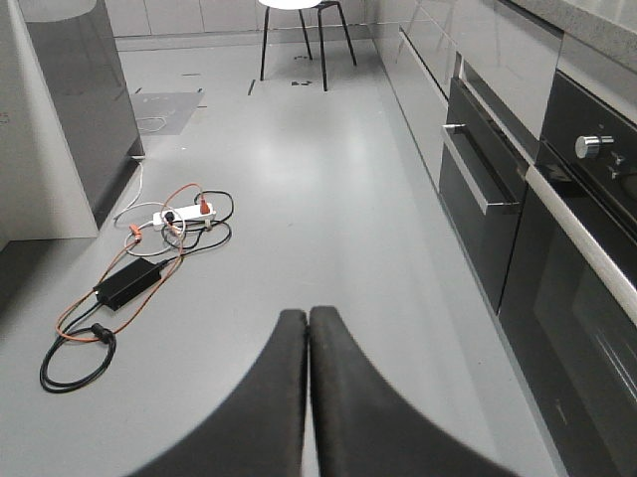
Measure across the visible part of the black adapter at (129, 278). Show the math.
Physical size ≈ 9.6 cm
Edge pixels: (123, 268), (140, 293)
Size in pixels = √((140 - 123)² + (293 - 268)²) = 30 px
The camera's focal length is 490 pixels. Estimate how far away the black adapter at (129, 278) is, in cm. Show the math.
Distance from the camera = focal length · physical size / size in pixels = 490 · 9.6 / 30 = 156.8 cm
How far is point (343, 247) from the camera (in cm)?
162.9
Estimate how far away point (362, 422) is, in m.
0.070
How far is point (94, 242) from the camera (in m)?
1.711
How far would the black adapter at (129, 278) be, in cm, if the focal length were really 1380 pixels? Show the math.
Distance from the camera = focal length · physical size / size in pixels = 1380 · 9.6 / 30 = 441.6 cm
